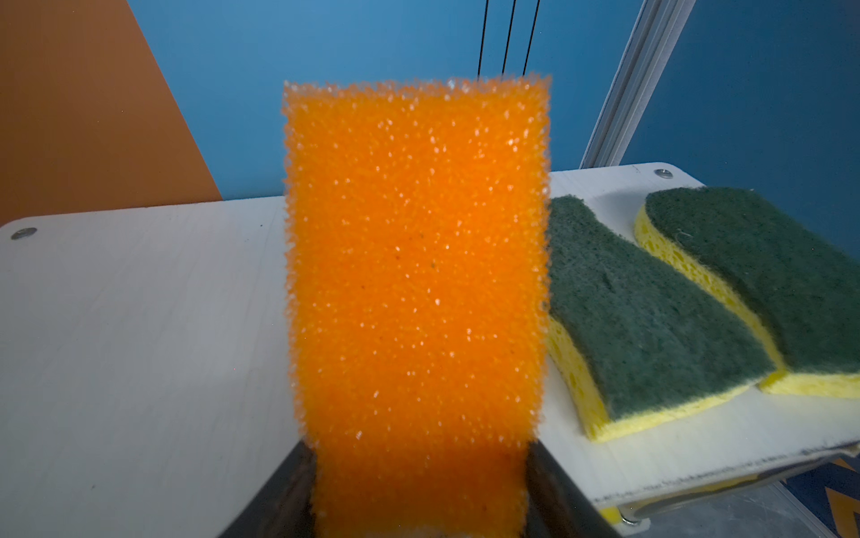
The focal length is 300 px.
If the photo is flipped horizontally, on which side of the orange-topped rectangular foam sponge @ (419, 178) would the green-topped sponge @ (652, 353) appear: right or left? Return JSON.
Answer: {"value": "left"}
If the green-topped sponge @ (652, 353) were moved to exactly where the orange-topped rectangular foam sponge @ (419, 178) is, would it look bigger in the photo? Return JSON.
Answer: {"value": "yes"}
From the viewpoint of someone looking back toward the camera, is the orange-topped rectangular foam sponge @ (419, 178) right of the green-topped sponge @ (652, 353)? Return JSON.
Answer: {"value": "yes"}
If two balls were rolled at equal speed straight from the camera, one to the green-topped sponge @ (652, 353) and one to the orange-topped rectangular foam sponge @ (419, 178), which object would be hit first, the orange-topped rectangular foam sponge @ (419, 178) or the green-topped sponge @ (652, 353)? Return JSON.
Answer: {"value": "the orange-topped rectangular foam sponge"}
